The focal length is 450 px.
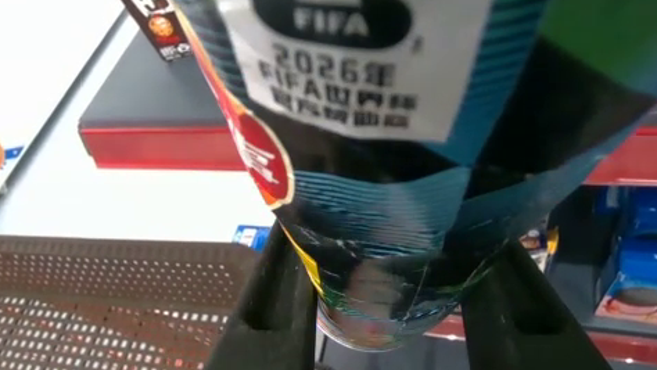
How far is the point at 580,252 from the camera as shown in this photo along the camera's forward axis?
2.028 ft

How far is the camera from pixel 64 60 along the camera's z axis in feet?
5.662

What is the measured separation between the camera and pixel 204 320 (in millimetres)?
409

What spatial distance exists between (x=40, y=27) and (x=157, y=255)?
1.642 meters

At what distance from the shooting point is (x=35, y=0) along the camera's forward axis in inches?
63.86

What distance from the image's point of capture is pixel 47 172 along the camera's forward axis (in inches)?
60.98

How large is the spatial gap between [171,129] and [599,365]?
36.5cm

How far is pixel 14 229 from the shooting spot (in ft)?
4.778

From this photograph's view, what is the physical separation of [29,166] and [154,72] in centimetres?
142.6

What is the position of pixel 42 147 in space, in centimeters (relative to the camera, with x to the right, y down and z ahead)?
(-98.4, -12.6, 160.7)

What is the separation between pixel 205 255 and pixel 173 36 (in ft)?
0.648

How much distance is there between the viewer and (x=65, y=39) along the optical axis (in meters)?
1.729

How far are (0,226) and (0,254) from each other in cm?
129.2

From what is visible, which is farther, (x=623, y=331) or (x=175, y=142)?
(x=623, y=331)

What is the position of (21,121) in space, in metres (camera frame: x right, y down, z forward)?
(-1.042, -0.214, 1.594)

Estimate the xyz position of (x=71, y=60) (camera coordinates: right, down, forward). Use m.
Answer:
(-0.954, -0.460, 1.754)

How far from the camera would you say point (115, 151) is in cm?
41.6

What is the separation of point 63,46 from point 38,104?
0.239m

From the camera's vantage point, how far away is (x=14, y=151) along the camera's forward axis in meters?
1.577
